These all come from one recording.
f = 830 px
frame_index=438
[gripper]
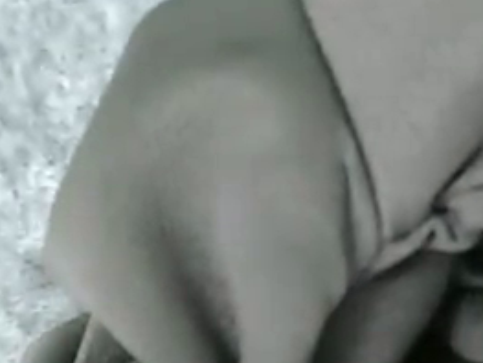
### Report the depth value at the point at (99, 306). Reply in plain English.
The distance from the camera to the point at (99, 306) is 10.6 cm.

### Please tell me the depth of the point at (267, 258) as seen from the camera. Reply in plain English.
The point at (267, 258) has a depth from the camera of 10.2 cm.

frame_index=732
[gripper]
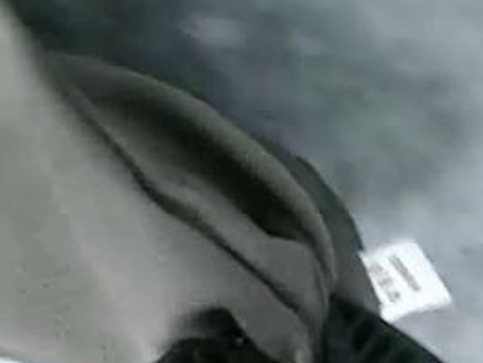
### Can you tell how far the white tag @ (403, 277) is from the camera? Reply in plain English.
As far as I can tell, the white tag @ (403, 277) is 19.4 cm from the camera.

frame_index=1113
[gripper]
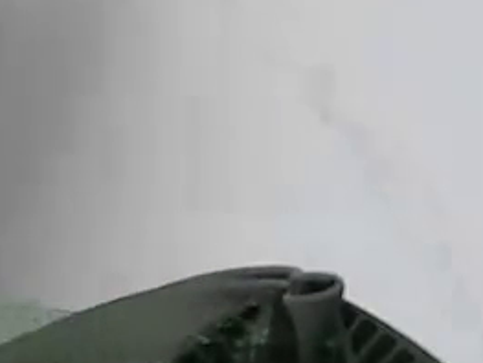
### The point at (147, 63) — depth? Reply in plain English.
The point at (147, 63) lies at roughly 80.7 cm from the camera.

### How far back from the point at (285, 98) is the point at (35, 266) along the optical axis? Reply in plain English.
The additional distance from the camera to the point at (35, 266), beyond the point at (285, 98), is 26.3 cm.

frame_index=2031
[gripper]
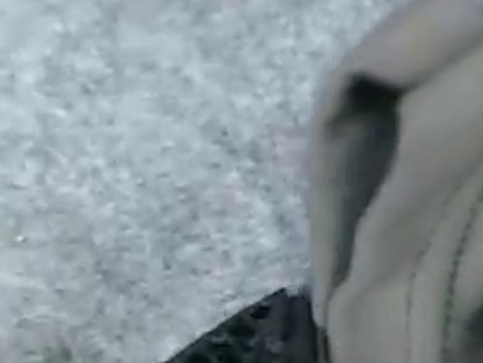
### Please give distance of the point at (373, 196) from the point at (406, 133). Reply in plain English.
The estimated distance from the point at (406, 133) to the point at (373, 196) is 1.0 cm.

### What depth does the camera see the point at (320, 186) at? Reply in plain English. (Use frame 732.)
As far as I can tell, the point at (320, 186) is 18.8 cm from the camera.

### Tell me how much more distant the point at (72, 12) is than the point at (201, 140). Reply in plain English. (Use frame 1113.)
The camera's distance to the point at (72, 12) is greater than its distance to the point at (201, 140) by 16.7 cm.

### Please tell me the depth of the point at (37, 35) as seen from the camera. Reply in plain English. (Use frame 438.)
Seen from the camera, the point at (37, 35) lies at a depth of 13.3 cm.

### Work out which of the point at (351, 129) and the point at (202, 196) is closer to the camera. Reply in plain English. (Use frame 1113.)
Out of the point at (351, 129) and the point at (202, 196), closest to the camera is the point at (351, 129).

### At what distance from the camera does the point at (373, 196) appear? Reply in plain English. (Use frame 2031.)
The z-distance from the camera to the point at (373, 196) is 11.0 cm.

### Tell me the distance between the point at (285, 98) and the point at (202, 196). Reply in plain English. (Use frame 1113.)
In the real scene, the point at (285, 98) and the point at (202, 196) are separated by 12.7 cm, point to point.

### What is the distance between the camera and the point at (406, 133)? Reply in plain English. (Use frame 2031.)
The point at (406, 133) has a depth from the camera of 10.4 cm.

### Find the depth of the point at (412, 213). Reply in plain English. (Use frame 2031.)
The camera sees the point at (412, 213) at a depth of 10.9 cm.

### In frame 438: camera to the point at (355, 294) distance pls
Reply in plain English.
The distance between the camera and the point at (355, 294) comes out to 10.7 cm.

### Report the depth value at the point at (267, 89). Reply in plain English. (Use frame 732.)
In camera coordinates, the point at (267, 89) has a depth of 17.6 cm.

